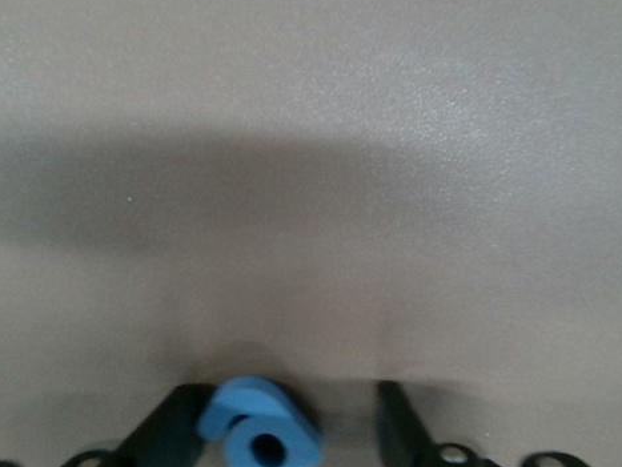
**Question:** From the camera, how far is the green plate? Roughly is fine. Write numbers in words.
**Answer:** not in this picture

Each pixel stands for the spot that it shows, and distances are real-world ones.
**Question:** So how far is the spot at pixel x=13, y=458 from the spot at pixel x=240, y=386? Roughly is fine. Write numbers in words.
**Answer:** three inches

**Question:** please estimate depth for the spot at pixel x=111, y=365
Roughly is fine. Write numbers in words.
**Answer:** six inches

**Question:** If I'm looking through this camera, how far away is the blue letter? Roughly is fine. Write numbers in words.
**Answer:** six inches

